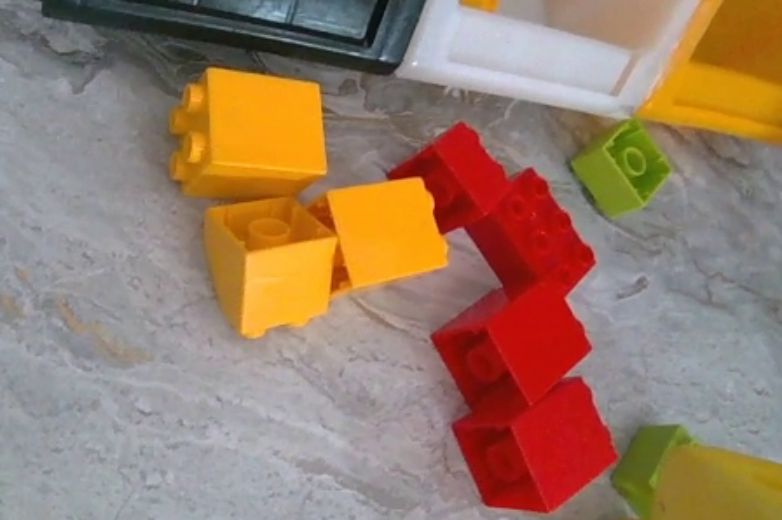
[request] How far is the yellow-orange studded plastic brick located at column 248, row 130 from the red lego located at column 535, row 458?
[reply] About 139 mm.
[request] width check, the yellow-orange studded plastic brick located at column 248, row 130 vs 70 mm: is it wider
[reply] No.
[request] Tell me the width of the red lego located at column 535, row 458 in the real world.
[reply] About 32 mm.
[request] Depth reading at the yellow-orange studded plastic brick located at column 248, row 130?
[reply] About 208 mm.
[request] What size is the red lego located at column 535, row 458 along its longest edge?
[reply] About 49 mm.
